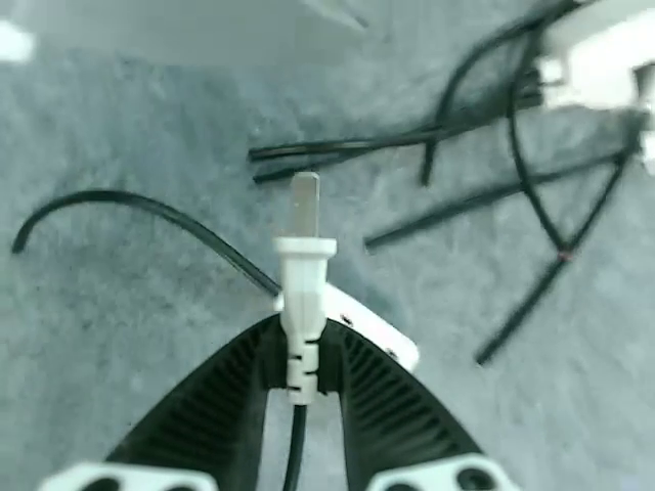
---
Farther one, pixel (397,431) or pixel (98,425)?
Of pixel (397,431) and pixel (98,425), the more distant from the viewpoint is pixel (98,425).

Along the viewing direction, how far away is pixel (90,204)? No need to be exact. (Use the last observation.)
From where the picture was taken, pixel (90,204) is about 183 mm away.

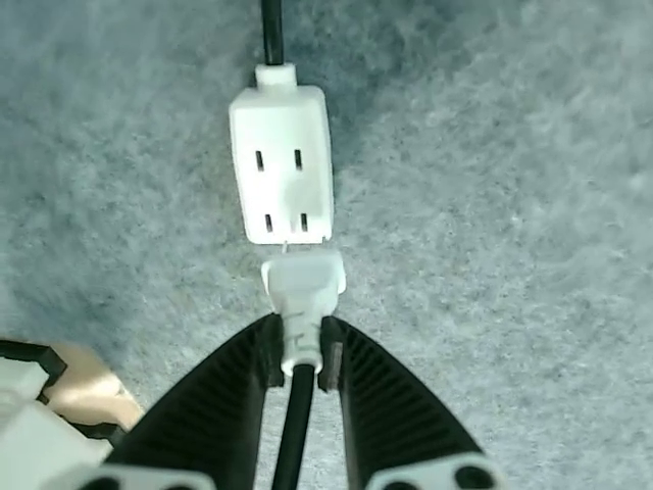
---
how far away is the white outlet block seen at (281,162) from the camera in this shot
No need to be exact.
The white outlet block seen at (281,162) appears at a camera distance of 141 mm.

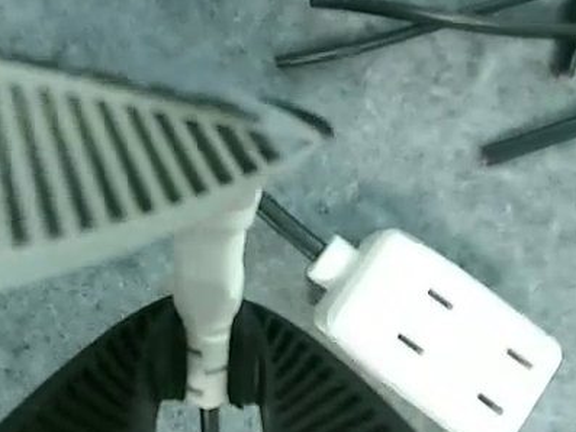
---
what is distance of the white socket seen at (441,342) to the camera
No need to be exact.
The z-distance from the camera to the white socket seen at (441,342) is 142 mm.

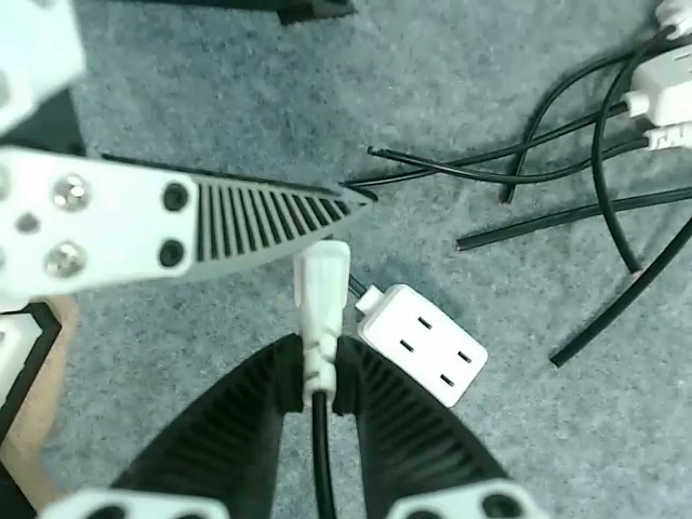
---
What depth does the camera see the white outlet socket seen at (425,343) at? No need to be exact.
The estimated depth of the white outlet socket seen at (425,343) from the camera is 193 mm.

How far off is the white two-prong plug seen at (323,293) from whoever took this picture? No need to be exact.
The z-distance from the camera to the white two-prong plug seen at (323,293) is 122 mm.

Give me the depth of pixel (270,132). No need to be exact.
The range from the camera to pixel (270,132) is 209 mm.

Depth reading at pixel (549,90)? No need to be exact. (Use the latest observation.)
Seen from the camera, pixel (549,90) lies at a depth of 222 mm.

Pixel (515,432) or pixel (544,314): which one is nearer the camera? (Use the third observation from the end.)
Between pixel (515,432) and pixel (544,314), the one more in the foreground is pixel (544,314).

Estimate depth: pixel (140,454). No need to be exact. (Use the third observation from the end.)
Pixel (140,454) is at a depth of 78 mm.

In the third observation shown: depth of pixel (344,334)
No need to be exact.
In camera coordinates, pixel (344,334) has a depth of 140 mm.

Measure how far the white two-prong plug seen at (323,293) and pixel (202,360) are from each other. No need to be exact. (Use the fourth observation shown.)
Measured point to point, the white two-prong plug seen at (323,293) and pixel (202,360) are 105 mm apart.

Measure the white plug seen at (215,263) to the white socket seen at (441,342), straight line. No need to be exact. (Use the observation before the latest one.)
The distance separating the white plug seen at (215,263) and the white socket seen at (441,342) is roughly 69 mm.

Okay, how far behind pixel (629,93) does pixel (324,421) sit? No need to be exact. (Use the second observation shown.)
The depth of pixel (324,421) exceeds that of pixel (629,93) by 74 mm.

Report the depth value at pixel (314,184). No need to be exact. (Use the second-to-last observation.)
Pixel (314,184) lies at roughly 160 mm from the camera.

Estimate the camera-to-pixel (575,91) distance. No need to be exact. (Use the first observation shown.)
The estimated depth of pixel (575,91) from the camera is 194 mm.

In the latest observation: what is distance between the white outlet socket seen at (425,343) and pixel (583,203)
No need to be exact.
The distance of the white outlet socket seen at (425,343) from pixel (583,203) is about 99 mm.

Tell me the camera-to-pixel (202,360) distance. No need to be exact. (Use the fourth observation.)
Pixel (202,360) is at a depth of 204 mm.

